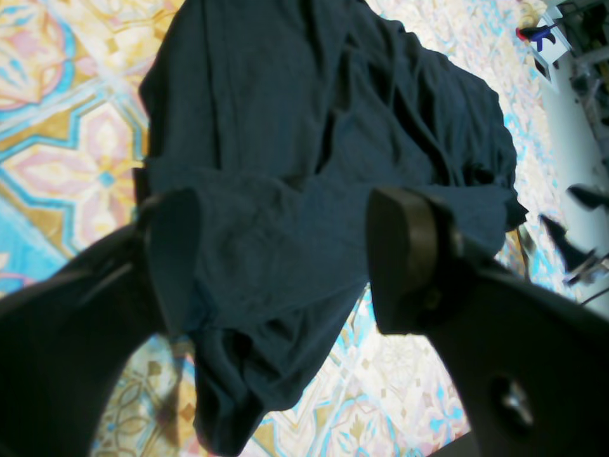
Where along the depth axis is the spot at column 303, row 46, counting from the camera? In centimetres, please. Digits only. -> 30
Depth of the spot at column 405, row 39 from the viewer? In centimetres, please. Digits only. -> 40
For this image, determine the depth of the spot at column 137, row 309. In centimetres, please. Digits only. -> 8
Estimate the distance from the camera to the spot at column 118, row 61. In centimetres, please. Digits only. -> 20
